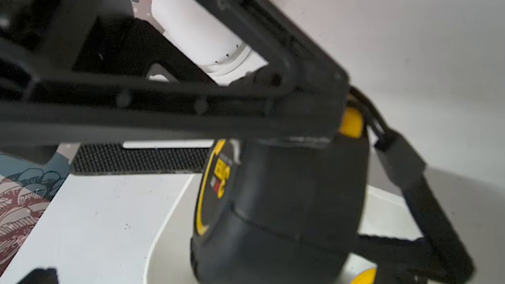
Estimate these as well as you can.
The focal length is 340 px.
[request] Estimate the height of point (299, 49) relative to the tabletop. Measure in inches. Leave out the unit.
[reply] 10.0
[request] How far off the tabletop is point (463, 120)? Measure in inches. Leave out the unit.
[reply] 0.0
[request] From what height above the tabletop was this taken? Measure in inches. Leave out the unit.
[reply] 11.9
